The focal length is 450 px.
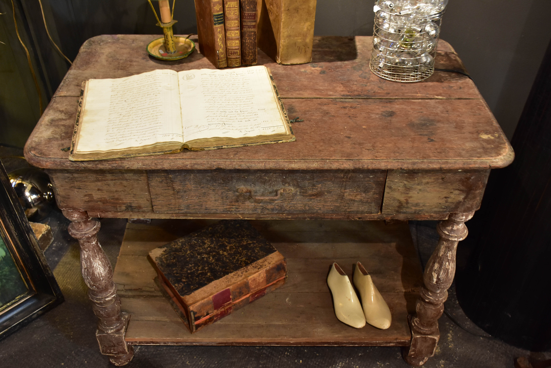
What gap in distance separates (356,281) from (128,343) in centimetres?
72

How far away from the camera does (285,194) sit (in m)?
1.01

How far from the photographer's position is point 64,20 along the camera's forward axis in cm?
156

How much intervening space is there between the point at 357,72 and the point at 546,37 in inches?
26.6

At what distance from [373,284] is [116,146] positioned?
869mm

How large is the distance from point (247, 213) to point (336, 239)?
25.6 inches

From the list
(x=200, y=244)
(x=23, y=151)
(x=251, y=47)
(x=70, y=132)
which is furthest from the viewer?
(x=23, y=151)

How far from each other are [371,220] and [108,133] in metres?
0.94

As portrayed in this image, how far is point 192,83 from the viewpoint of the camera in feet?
3.70

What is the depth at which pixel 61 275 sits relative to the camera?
167 cm

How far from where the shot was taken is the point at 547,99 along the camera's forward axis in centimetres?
115

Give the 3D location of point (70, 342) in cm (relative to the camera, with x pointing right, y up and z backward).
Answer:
(-66, -51, -145)

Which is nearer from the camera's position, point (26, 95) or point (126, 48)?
point (126, 48)

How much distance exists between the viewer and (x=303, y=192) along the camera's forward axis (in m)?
1.01

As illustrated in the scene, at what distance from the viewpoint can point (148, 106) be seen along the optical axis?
1030 mm

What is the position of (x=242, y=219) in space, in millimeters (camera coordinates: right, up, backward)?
(-85, -89, -1148)

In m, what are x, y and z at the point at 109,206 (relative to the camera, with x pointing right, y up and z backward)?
(-0.38, -0.05, -1.02)

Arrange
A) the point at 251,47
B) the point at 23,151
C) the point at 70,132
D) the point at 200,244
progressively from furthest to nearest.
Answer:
the point at 23,151 → the point at 200,244 → the point at 251,47 → the point at 70,132

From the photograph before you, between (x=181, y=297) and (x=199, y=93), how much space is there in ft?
1.90

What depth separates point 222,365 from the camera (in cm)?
139

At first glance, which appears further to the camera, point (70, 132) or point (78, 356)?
point (78, 356)

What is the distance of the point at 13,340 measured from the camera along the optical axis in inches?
57.3

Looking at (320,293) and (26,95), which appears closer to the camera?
(320,293)
